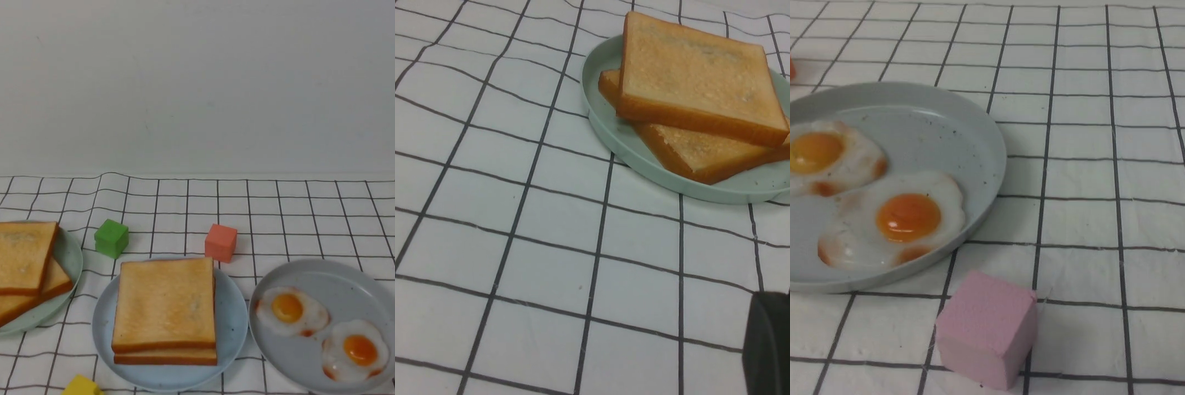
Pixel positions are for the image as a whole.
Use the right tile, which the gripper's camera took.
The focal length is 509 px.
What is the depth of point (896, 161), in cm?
35.0
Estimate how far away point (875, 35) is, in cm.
48.4
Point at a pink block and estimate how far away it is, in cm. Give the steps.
Location: (987, 327)
Edges: (963, 375), (1009, 282)
Size in the image = √((1009 - 963)² + (375 - 282)²) = 104 px
Actual size ≈ 4.8 cm
Depth = focal length × actual size / size in the image = 509 × 4.8 / 104 = 23.5 cm
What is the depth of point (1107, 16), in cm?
50.7
